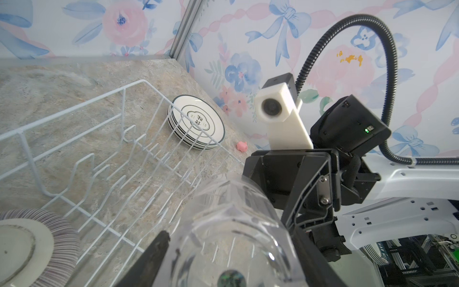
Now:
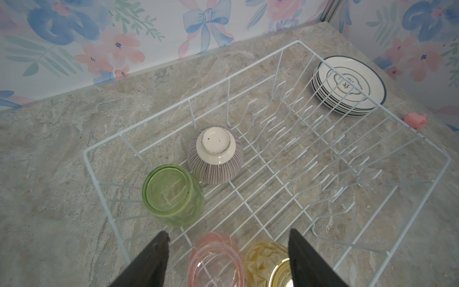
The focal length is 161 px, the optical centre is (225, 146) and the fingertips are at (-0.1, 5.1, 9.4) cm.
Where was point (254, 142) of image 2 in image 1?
[101, 206]
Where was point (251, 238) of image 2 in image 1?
out of view
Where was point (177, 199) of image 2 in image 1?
out of view
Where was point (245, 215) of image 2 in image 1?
out of view
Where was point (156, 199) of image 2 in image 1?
out of view
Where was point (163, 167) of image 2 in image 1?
out of view
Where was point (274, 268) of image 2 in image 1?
out of view
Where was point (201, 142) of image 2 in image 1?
out of view
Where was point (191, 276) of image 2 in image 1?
out of view
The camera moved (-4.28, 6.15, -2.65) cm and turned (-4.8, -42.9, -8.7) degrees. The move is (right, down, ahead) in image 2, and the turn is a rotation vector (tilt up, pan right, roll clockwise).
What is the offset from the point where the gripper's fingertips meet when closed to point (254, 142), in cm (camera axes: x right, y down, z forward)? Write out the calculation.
In image 1: (101, 206)
Lens distortion: small, but non-square pixels can throw off triangulation
Depth by eye ≈ 34.3 cm
Right of the camera ≈ 6.0 cm
Down from the camera ≈ -1.0 cm
From the fingertips = (right, down, depth) - fingertips = (6.0, -1.0, 34.3) - (-0.1, 5.1, 9.4) = (6.1, -6.1, 24.9) cm
Between the fingers? no
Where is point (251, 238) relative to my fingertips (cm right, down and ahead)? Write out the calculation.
In image 1: out of view, so can't triangulate
Depth by eye ≈ 27.2 cm
Right of the camera ≈ 4.3 cm
Down from the camera ≈ 14.4 cm
From the fingertips = (right, down, depth) - fingertips = (4.3, 14.4, 27.2) - (-0.1, 5.1, 9.4) = (4.4, 9.3, 17.8) cm
Between the fingers? no
